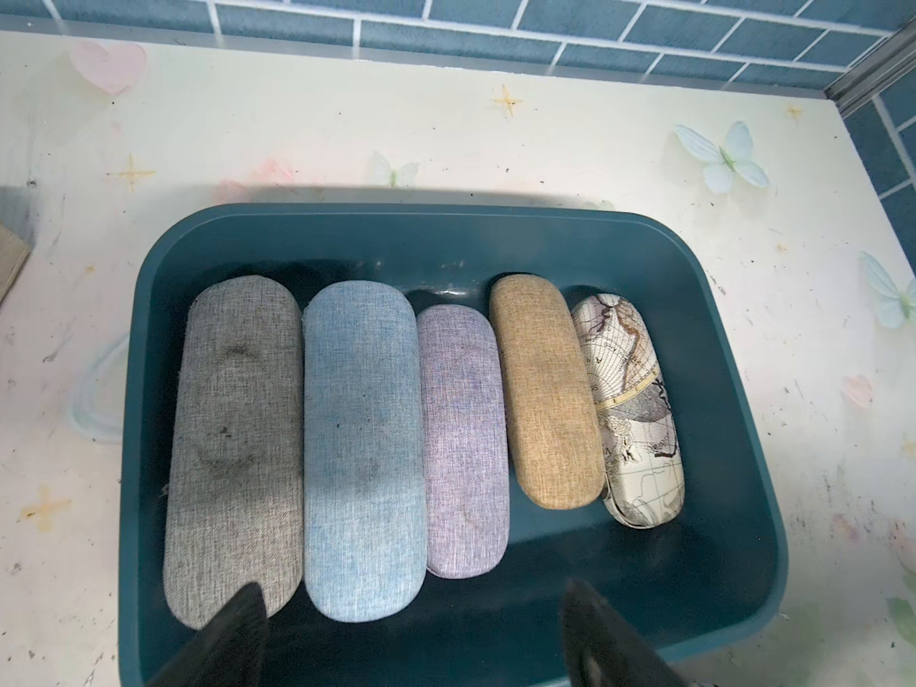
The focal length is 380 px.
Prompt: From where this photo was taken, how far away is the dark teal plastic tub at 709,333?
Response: 25.4 cm

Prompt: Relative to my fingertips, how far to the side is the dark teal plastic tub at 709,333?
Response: right by 19.5 cm

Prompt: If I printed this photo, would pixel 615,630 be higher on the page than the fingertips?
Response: no

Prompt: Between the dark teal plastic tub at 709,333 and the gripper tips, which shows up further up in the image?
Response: the dark teal plastic tub at 709,333

